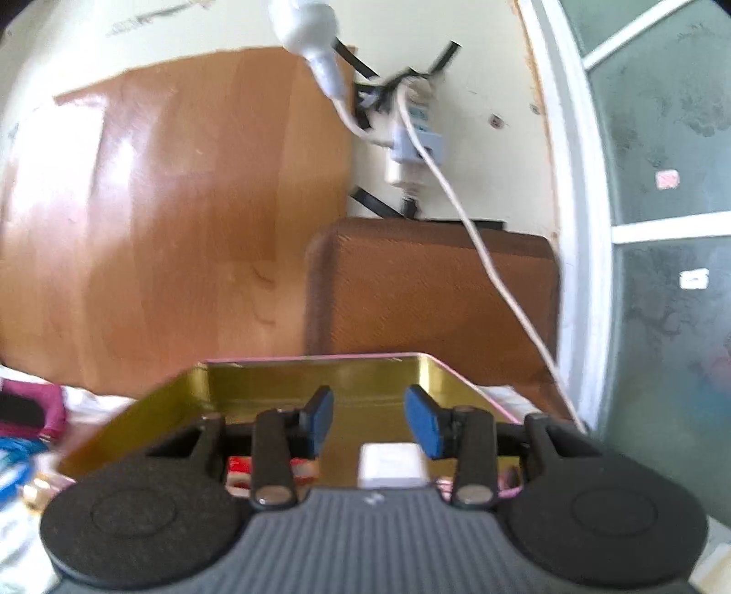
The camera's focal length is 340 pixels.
The point at (487, 509) and the point at (558, 60): which of them is farther from the lens? Tell me briefly. Answer: The point at (558, 60).
what is distance of the point at (413, 119) to the camera
Tell me briefly. Answer: The point at (413, 119) sits about 14.3 inches away.
Give me the range from the camera to the point at (330, 82). Tell me briefly. Answer: Its depth is about 12.0 inches.
Estimate the true distance between the point at (487, 509) and the point at (646, 340). Tell me briefly. Answer: Around 15.7 inches.
Measure the straight-line distance from the point at (330, 82) to the point at (413, 119). Tell me briefly. Answer: Estimated: 4.4 inches.
Estimate the camera's range to the point at (653, 412). Tell me briefly. Answer: Roughly 11.4 inches from the viewpoint.
Can you tell how far the point at (646, 340) is from the camera? Tell me briefly. Answer: The point at (646, 340) sits about 12.2 inches away.
